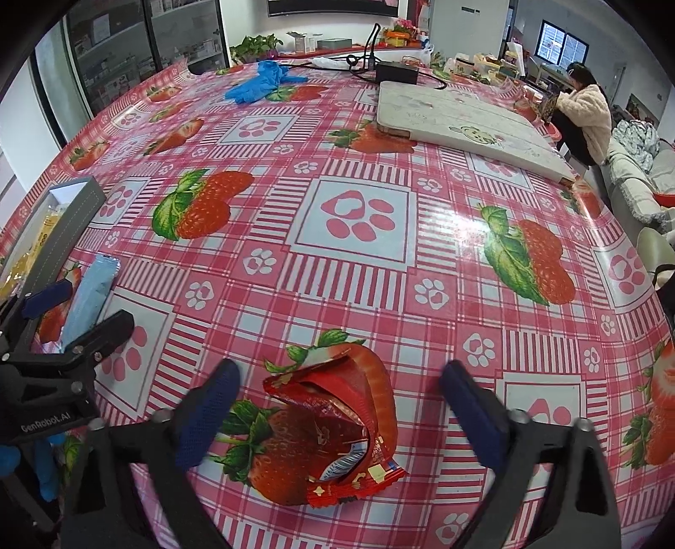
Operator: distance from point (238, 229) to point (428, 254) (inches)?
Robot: 4.7 inches
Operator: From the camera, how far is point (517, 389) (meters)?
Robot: 0.106 meters
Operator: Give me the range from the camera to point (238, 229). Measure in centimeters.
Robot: 15.5 centimeters
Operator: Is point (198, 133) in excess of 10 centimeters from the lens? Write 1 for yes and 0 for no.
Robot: 1
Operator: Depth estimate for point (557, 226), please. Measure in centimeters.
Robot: 16.3 centimeters
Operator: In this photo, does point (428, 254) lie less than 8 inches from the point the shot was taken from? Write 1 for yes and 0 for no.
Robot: 1
